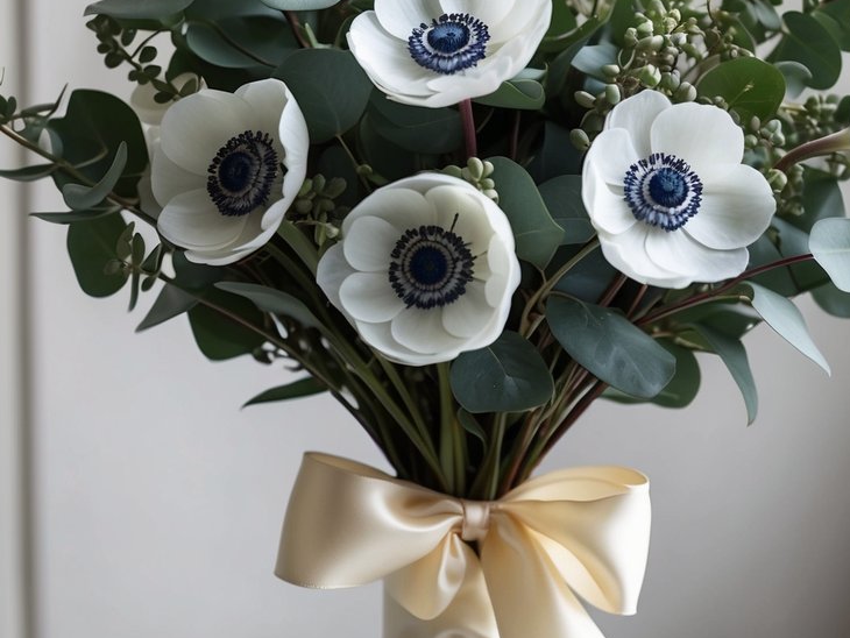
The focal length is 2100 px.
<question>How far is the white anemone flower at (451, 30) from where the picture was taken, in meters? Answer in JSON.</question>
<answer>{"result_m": 0.703}</answer>
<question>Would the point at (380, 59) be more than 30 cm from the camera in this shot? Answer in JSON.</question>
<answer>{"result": true}</answer>
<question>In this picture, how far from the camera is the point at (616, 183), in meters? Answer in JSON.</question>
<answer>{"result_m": 0.699}</answer>
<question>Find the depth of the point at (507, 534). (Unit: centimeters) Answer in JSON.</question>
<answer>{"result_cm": 80.8}</answer>
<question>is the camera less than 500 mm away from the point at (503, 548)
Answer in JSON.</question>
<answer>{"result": false}</answer>
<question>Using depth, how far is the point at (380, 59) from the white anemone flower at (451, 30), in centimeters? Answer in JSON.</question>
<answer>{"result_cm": 2.6}</answer>
